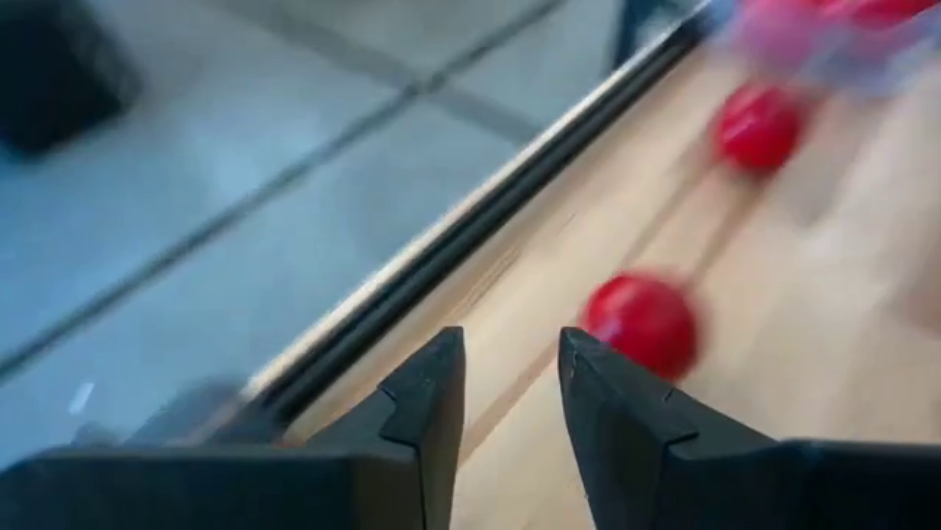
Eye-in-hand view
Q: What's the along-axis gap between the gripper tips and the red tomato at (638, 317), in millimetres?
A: 123
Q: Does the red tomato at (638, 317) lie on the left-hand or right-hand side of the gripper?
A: right
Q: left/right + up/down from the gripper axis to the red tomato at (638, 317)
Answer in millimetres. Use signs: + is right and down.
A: 74, 50
